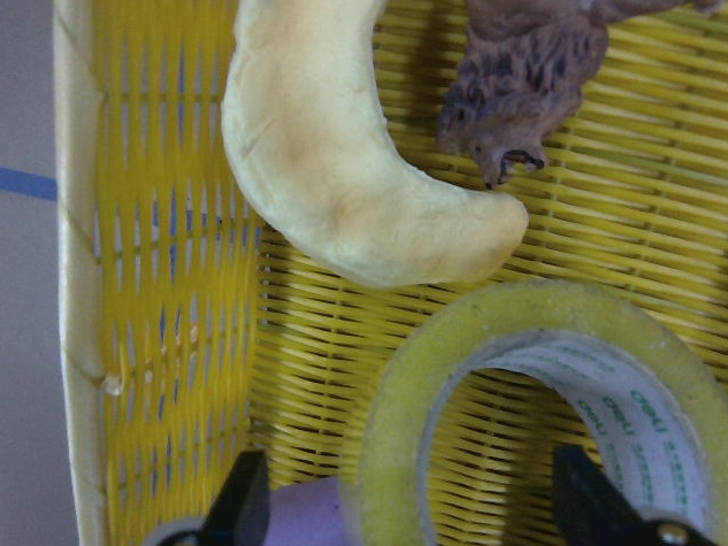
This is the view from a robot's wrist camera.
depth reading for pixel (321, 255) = 16.3 cm.
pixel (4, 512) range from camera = 30.1 cm.
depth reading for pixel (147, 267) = 17.3 cm.
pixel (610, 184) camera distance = 18.1 cm.
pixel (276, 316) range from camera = 21.7 cm.
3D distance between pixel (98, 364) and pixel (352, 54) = 12.3 cm.
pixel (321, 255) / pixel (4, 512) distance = 27.6 cm.
